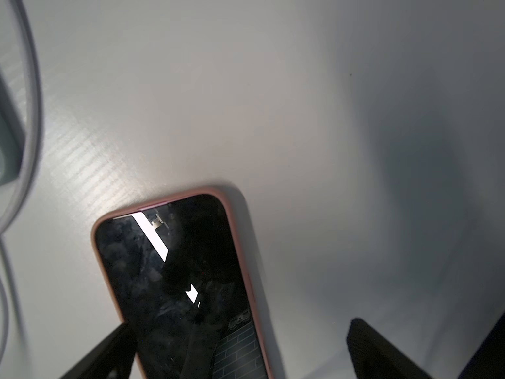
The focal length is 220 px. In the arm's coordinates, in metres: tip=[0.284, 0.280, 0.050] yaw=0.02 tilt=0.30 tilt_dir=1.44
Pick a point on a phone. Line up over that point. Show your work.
Phone: pixel (183, 298)
Spot straight below the gripper: (234, 291)
Offset right in the image ≈ -0.028 m
Offset up in the image ≈ -0.004 m
Image right, in the arm's axes = (cos(yaw), sin(yaw)) = (cos(0.02), sin(0.02)) = (1.000, 0.020)
Image up, in the arm's axes = (-sin(yaw), cos(yaw)) = (-0.020, 1.000)
Move = offset right × image right + offset up × image up = -0.028 × (1.000, 0.020) + (-0.004) × (-0.020, 1.000) = (-0.028, -0.005) m
Target = tip + move = (0.284, 0.280) + (-0.028, -0.005) = (0.256, 0.275) m
Length of the move = √((-0.028)² + (-0.005)²) = 0.028 m
Lined up before moving (within 0.02 m)? 0.028 ≥ 0.02, so no
